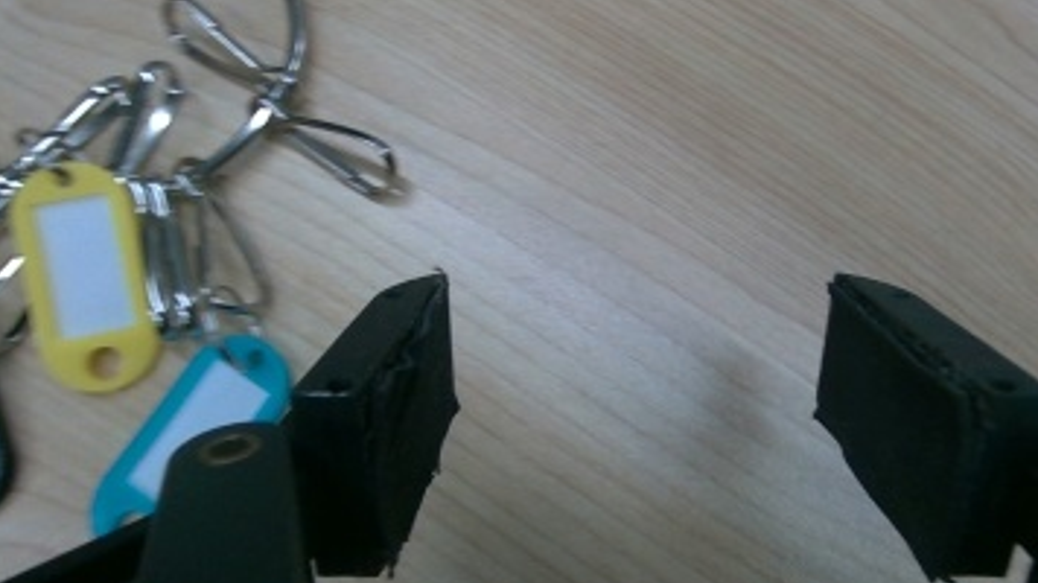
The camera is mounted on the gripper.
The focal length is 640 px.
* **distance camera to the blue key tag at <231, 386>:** 0.125 meters
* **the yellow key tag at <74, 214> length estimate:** 0.047 meters
